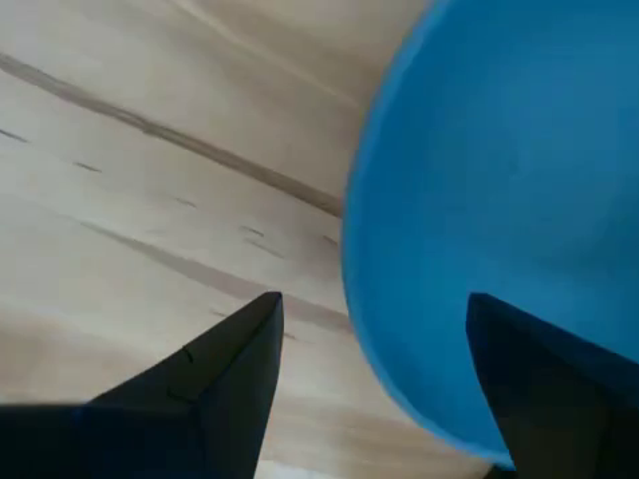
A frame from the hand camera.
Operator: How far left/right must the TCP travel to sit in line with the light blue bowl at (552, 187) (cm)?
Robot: Right by 7.6 cm
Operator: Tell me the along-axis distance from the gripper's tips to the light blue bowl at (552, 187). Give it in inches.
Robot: 2.9 in
